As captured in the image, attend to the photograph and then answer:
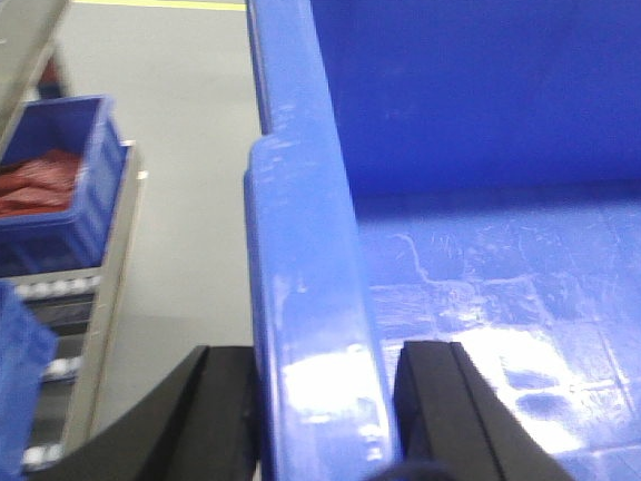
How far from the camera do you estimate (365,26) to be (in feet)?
0.823

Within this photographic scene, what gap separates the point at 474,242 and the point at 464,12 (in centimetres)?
13.0

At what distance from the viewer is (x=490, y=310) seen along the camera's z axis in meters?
0.294

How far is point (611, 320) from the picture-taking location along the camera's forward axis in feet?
1.018

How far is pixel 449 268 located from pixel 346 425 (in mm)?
237

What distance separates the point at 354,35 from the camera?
249 mm

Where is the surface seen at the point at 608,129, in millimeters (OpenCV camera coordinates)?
(165, -64, 319)

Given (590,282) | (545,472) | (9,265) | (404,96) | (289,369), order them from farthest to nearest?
(9,265)
(590,282)
(404,96)
(289,369)
(545,472)

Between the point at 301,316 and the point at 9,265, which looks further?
the point at 9,265

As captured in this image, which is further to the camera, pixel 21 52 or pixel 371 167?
pixel 21 52

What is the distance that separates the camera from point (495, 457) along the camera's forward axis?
3.03 inches

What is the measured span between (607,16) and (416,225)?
14.6cm

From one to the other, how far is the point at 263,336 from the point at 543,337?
0.736 feet

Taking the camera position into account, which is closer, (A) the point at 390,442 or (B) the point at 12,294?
(A) the point at 390,442

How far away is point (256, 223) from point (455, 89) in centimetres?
17.1

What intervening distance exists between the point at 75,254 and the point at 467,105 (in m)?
0.991

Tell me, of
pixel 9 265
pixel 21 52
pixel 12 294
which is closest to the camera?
pixel 21 52

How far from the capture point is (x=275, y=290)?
0.363 ft

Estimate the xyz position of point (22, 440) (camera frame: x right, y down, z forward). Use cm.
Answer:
(-45.3, 30.4, 85.8)

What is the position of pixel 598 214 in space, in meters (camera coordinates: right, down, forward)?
(0.167, -0.016, 0.336)

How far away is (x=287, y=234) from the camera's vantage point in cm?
9.9

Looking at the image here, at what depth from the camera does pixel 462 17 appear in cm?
25.4

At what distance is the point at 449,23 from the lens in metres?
0.250
